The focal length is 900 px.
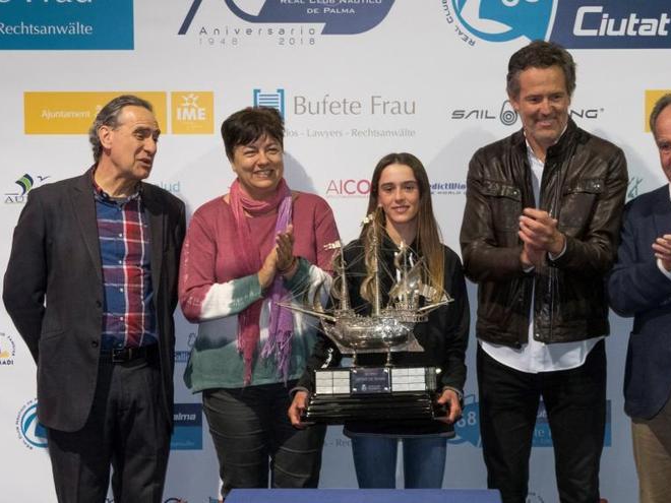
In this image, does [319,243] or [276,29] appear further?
[276,29]

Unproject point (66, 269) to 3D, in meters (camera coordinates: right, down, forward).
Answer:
(-0.97, 0.07, 3.30)

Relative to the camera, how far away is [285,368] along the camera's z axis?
10.8ft

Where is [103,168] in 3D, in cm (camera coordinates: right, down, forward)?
(-87, -31, 343)

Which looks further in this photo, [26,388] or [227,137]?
[26,388]

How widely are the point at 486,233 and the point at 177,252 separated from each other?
1.19 m

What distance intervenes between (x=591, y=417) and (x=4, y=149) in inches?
119

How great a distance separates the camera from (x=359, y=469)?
3.25 m

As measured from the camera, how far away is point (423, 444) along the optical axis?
3216 mm

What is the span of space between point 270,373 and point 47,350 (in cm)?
82

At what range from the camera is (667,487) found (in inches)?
121

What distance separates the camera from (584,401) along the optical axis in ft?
10.3

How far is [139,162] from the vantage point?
337cm

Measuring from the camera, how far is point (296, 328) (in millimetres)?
3356

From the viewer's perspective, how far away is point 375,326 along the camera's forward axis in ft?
9.12

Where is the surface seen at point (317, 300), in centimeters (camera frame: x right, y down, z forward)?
(-6, 16, 305)

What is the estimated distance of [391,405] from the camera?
2.68 m

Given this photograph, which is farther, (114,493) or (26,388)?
(26,388)

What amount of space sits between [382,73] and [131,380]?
6.31ft

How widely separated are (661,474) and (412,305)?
1070 mm

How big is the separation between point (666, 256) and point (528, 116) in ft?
2.32
